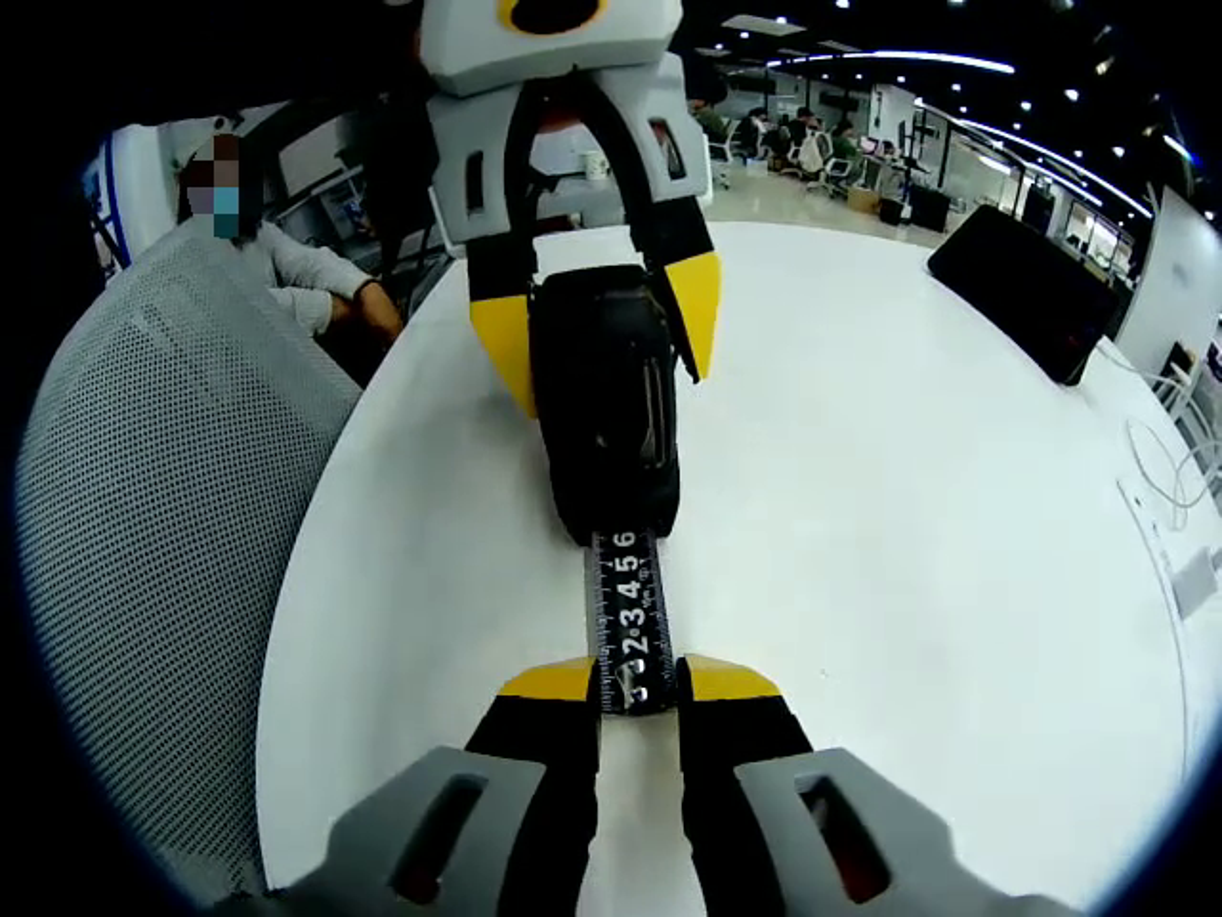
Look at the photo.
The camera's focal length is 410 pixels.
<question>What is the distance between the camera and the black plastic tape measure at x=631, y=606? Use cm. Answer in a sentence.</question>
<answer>The z-distance from the camera to the black plastic tape measure at x=631, y=606 is 12.7 centimeters.</answer>
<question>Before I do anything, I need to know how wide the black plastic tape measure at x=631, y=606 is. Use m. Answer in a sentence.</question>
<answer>The estimated width of the black plastic tape measure at x=631, y=606 is 0.022 meters.</answer>
